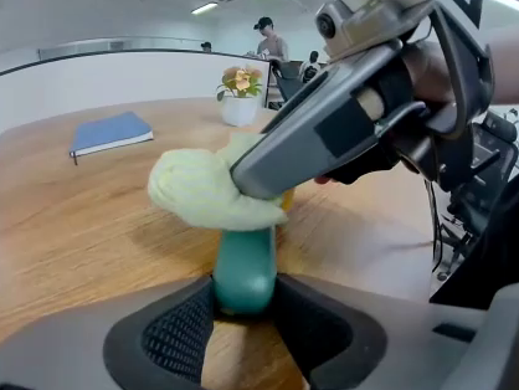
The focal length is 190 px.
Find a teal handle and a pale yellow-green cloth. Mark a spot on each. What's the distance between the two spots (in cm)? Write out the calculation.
Teal handle: pixel (243, 275), depth ≈ 9.7 cm
Pale yellow-green cloth: pixel (190, 184), depth ≈ 10.3 cm
Offset in the image plane ≈ 5.8 cm
Depth offset = 10.3 - 9.7 = 0.6 cm
Distance = sqrt(offset in the image plane^2 + depth offset^2) = sqrt(5.8^2 + 0.6^2) = 5.8 cm
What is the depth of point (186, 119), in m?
0.477
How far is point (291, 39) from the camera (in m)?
4.009
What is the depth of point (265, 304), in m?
0.094
